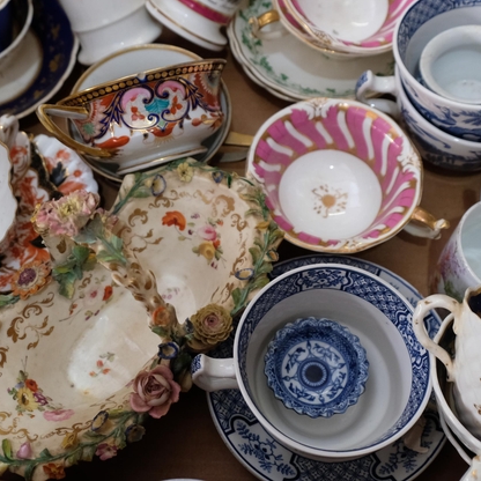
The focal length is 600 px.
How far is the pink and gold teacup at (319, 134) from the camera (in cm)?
59.7
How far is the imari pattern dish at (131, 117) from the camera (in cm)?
53.1
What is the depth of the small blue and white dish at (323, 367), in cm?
50.3
